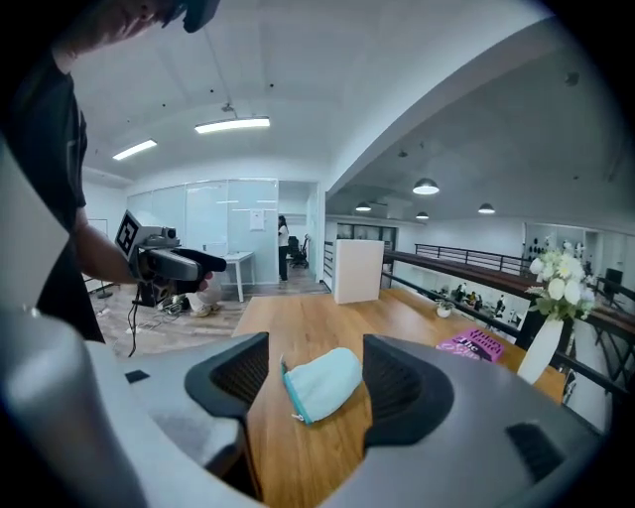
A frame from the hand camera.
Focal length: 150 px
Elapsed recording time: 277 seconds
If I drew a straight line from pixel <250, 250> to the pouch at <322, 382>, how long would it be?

3.16 m.

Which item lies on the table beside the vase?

A flat pink and black item lies on the table next to the vase.

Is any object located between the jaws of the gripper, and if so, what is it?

A light blue-green pouch is located between the open jaws of the gripper.

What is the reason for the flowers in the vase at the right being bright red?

The flowers are white, not red.

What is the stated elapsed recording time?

277 seconds

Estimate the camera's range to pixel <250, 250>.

3.06 m.

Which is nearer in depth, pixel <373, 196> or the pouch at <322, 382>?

The pouch at <322, 382>.

